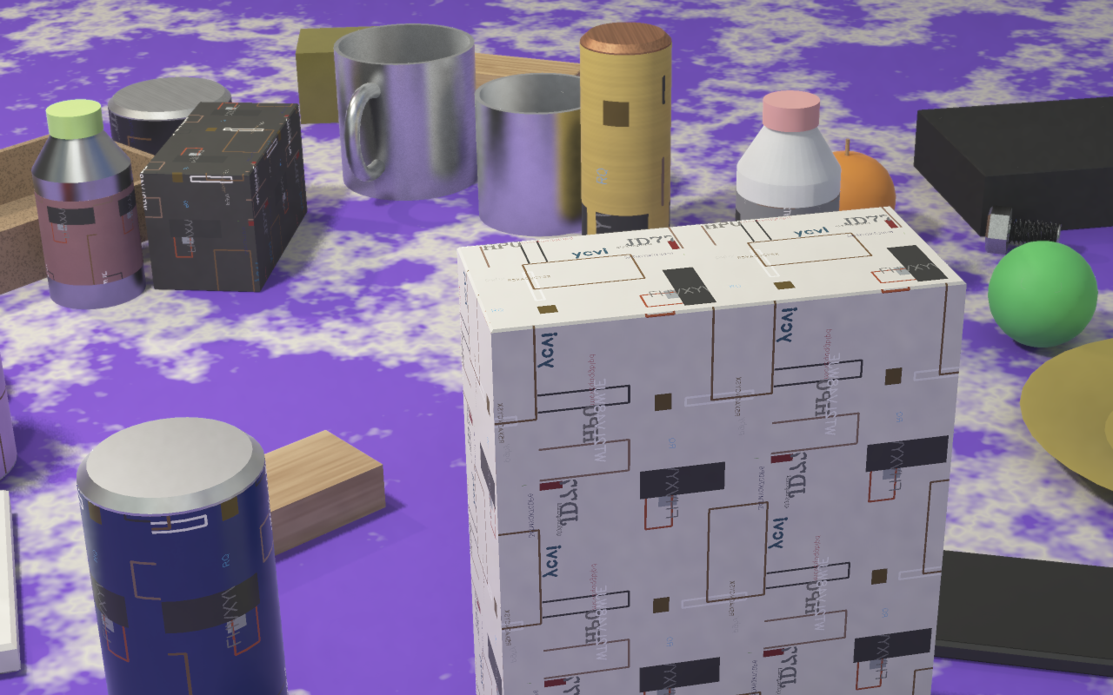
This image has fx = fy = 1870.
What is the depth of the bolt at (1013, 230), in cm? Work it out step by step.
True span ~ 4.3 cm
Edges: (986, 228), (1059, 236)
Span in the image = sqrt((1059 - 986)**2 + (236 - 228)**2) = 73 px
Depth = focal length * true span / span in the image = 1870 * 4.3 / 73 = 110.2 cm
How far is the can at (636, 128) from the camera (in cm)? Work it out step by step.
True span ~ 5.2 cm
Edges: (581, 128), (670, 128)
Span in the image = 670 - 581 = 89 px
Depth = focal length * true span / span in the image = 1870 * 5.2 / 89 = 109.3 cm
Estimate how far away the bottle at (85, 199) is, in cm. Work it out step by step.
True span ~ 11.8 cm
Edges: (72, 99), (100, 308)
Span in the image = sqrt((100 - 72)**2 + (308 - 99)**2) = 211 px
Depth = focal length * true span / span in the image = 1870 * 11.8 / 211 = 104.6 cm
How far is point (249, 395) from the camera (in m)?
0.966
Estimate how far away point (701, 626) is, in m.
0.626
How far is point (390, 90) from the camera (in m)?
1.176
